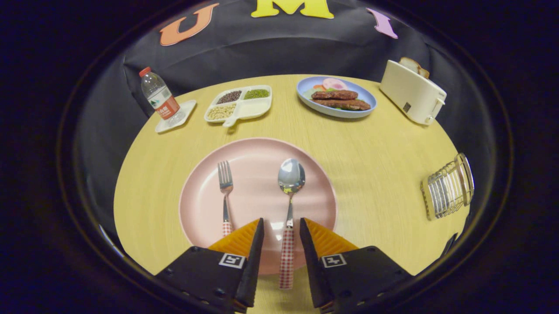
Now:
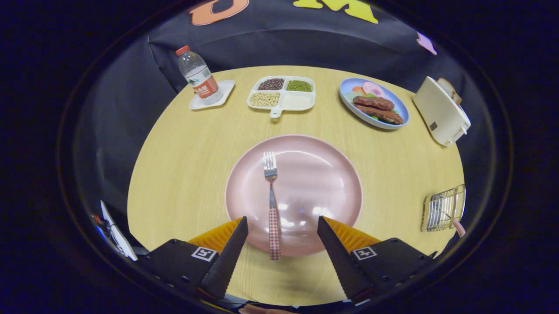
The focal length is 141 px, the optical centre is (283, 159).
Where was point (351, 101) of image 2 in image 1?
[310, 98]
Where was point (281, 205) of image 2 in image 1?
[238, 216]
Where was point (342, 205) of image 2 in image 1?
[313, 207]
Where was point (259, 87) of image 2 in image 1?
[218, 102]
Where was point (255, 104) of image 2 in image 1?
[212, 118]
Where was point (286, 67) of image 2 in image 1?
[246, 80]
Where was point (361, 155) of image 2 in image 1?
[329, 149]
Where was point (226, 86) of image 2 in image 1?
[188, 106]
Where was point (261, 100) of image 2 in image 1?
[218, 114]
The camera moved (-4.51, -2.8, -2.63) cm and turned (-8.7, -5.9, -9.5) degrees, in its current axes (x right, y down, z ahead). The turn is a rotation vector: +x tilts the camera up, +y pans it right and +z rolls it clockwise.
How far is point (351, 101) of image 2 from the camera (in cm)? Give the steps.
In image 1: (310, 98)
Lens distortion: too large to triangulate
Depth: about 27.6 cm
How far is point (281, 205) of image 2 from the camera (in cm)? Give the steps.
In image 1: (238, 216)
Lens distortion: too large to triangulate
Depth: about 20.4 cm
